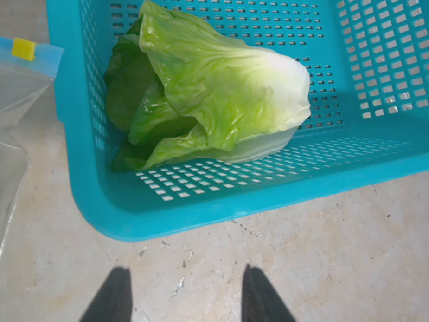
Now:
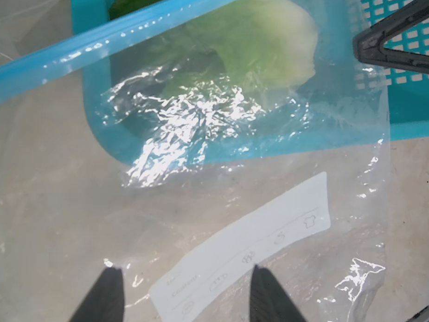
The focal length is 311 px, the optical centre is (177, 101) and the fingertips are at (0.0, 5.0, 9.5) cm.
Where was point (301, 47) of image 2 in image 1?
[290, 93]
